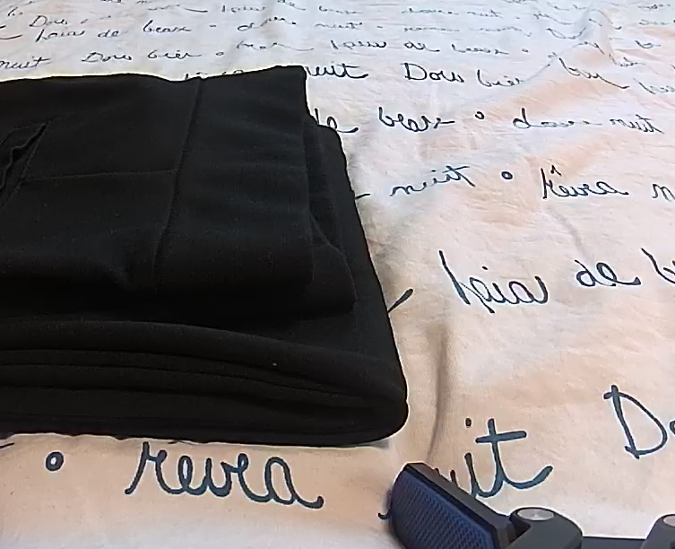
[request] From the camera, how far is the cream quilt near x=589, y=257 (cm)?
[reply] The depth is 22.4 centimeters.
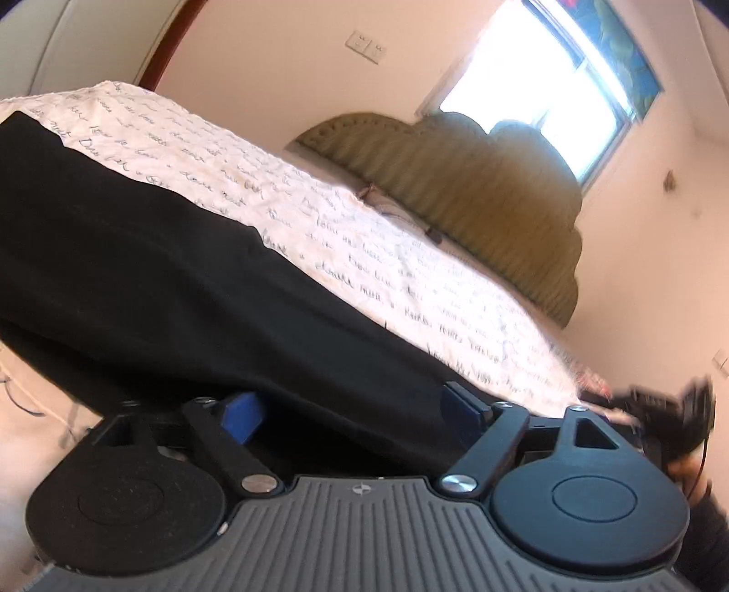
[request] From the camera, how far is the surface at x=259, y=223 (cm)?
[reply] The depth is 36.8 centimeters.
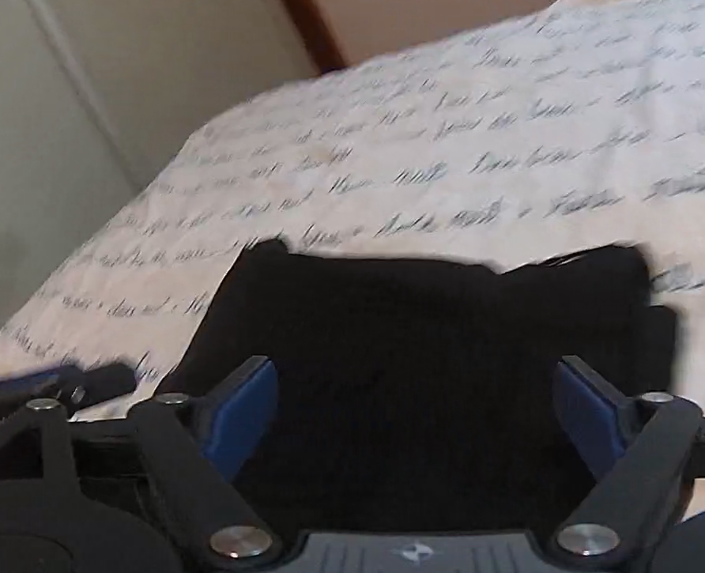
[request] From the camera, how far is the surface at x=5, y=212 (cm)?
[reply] The depth is 94.4 centimeters.
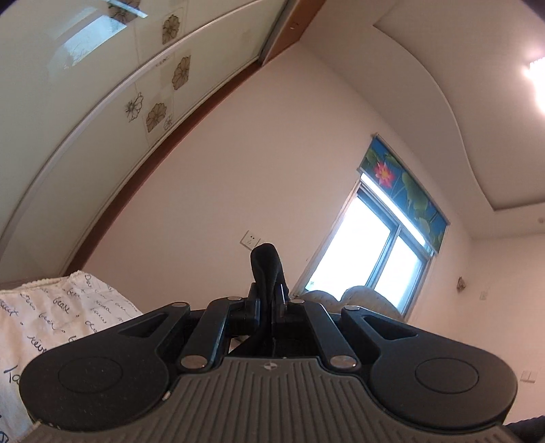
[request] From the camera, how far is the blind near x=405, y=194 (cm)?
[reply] The depth is 206.7 centimeters.
